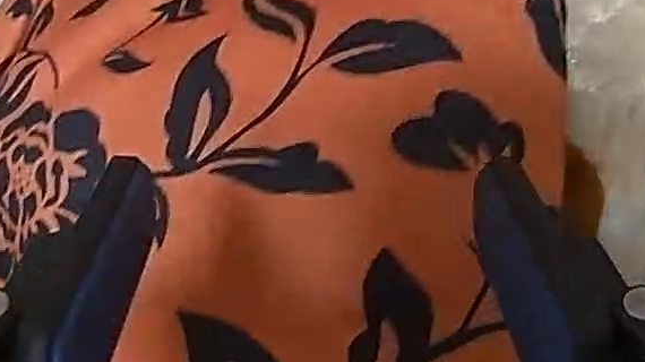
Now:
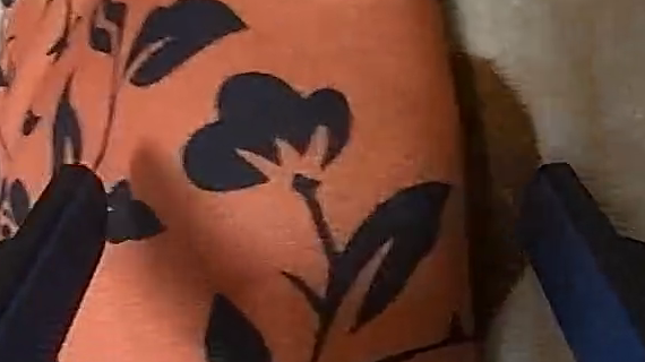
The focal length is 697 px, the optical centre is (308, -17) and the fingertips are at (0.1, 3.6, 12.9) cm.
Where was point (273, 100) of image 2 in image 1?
[476, 117]
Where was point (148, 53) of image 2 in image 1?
[361, 51]
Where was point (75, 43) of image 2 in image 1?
[217, 13]
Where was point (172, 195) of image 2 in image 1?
[372, 163]
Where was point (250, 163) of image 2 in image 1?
[456, 154]
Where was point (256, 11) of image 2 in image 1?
[471, 53]
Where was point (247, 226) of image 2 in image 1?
[438, 200]
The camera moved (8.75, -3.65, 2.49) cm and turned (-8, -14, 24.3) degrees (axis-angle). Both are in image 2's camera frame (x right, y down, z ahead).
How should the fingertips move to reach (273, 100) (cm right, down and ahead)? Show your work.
In image 1: (476, 117)
Lens distortion: small
With the camera's turn undone = (476, 117) rotated by (8, 14, -24.3) degrees = (689, -97)
Parallax in x = 689 − 273 = 416 px
Pixels from centre = 689 − 308 = 381 px
Depth = (focal length × move right − pixels from centre × move ahead) ÷ parallax = (697 × 8.75 − 381 × 2.49) ÷ 416 = (6098.75 − 948.69) ÷ 416 = 5150.06 ÷ 416 = 12.4 cm
Right of the camera = (x − centre x) × depth ÷ focal length = (273 − 308) × 12.4 ÷ 697 = -0.6 cm
Down from the camera = (y − centre y) × depth ÷ focal length = (100 − (-17)) × 12.4 ÷ 697 = 2.1 cm
Offset = (right, down, depth) − fingertips = (-0.6, 2.1, 12.4) − (0.1, 3.6, 12.9) = (-0.7, -1.5, -0.5) cm
Between the fingers? maybe
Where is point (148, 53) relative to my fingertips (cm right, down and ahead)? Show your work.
In image 1: (361, 51)
Lens distortion: small
With the camera's turn undone = (361, 51) rotated by (8, 14, -24.3) degrees = (538, -109)
Parallax in x = 538 − 148 = 390 px
Pixels from centre = 538 − 308 = 230 px
Depth = (focal length × move right − pixels from centre × move ahead) ÷ parallax = (697 × 8.75 − 230 × 2.49) ÷ 390 = (6098.75 − 572.7) ÷ 390 = 5526.05 ÷ 390 = 14.2 cm
Right of the camera = (x − centre x) × depth ÷ focal length = (148 − 308) × 14.2 ÷ 697 = -3.3 cm
Down from the camera = (y − centre y) × depth ÷ focal length = (53 − (-17)) × 14.2 ÷ 697 = 1.4 cm
Offset = (right, down, depth) − fingertips = (-3.3, 1.4, 14.2) − (0.1, 3.6, 12.9) = (-3.4, -2.2, 1.3) cm
Between the fingers? no
